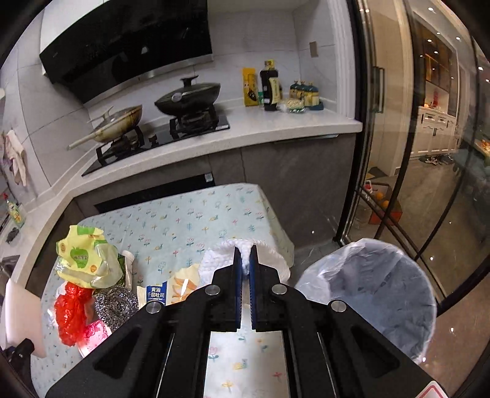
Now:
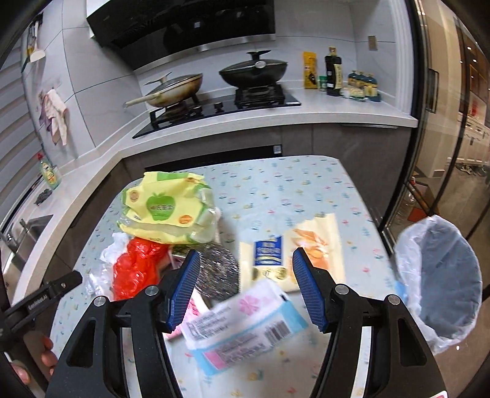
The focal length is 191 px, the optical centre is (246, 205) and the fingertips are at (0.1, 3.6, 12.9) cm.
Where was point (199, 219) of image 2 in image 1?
[99, 269]
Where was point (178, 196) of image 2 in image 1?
[88, 249]
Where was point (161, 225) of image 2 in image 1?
[81, 272]
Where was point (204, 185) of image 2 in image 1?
[101, 240]
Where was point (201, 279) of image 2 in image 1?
[104, 317]
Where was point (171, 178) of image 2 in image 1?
[84, 233]
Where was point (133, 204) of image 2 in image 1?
[63, 254]
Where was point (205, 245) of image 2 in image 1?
[109, 289]
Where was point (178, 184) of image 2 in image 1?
[85, 240]
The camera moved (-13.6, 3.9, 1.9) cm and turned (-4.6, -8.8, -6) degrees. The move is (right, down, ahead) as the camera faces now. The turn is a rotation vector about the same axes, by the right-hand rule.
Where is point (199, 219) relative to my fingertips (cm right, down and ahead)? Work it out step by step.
Match in image 1: (99, 269)
Lens distortion: too large to triangulate
Depth ~ 22.6 cm
Right of the camera = (x - centre x) * depth / focal length = (199 - 246) * 22.6 / 191 = -5.6 cm
Down from the camera = (y - centre y) * depth / focal length = (219 - 205) * 22.6 / 191 = 1.7 cm
From the fingertips = (right, down, depth) - fingertips = (-5.6, 1.7, 22.6) - (0.1, 3.6, 12.9) = (-5.7, -1.9, 9.7) cm
Between the fingers? no
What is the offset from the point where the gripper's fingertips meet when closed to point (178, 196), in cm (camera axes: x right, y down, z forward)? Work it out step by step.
Match in image 1: (88, 249)
Lens distortion: too large to triangulate
Depth ~ 25.4 cm
Right of the camera ~ -9.6 cm
Down from the camera ~ -1.3 cm
From the fingertips = (right, down, depth) - fingertips = (-9.6, -1.3, 25.4) - (0.1, 3.6, 12.9) = (-9.7, -4.9, 12.5) cm
Between the fingers? no
